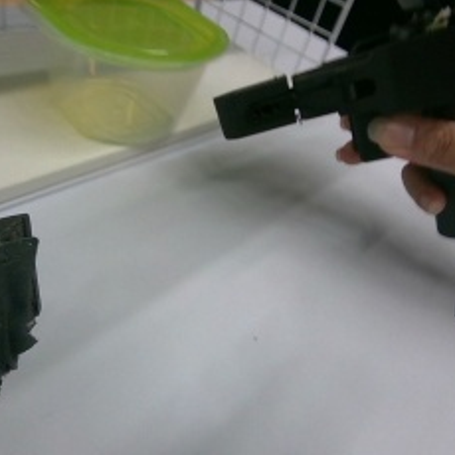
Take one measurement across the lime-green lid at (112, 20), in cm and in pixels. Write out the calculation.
Real size ≈ 10.6 cm
Edge pixels: (27, 2), (226, 46)
Size in pixels = √((226 - 27)² + (46 - 2)²) = 204 px
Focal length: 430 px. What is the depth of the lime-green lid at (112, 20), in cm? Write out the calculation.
Depth = focal length · real size / size in pixels = 430 · 10.6 / 204 = 22.3 cm
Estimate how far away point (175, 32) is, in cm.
24.8
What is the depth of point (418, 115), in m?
0.20
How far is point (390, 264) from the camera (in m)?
0.26
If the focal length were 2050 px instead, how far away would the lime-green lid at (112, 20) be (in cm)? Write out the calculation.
Depth = focal length · real size / size in pixels = 2050 · 10.6 / 204 = 106.5 cm
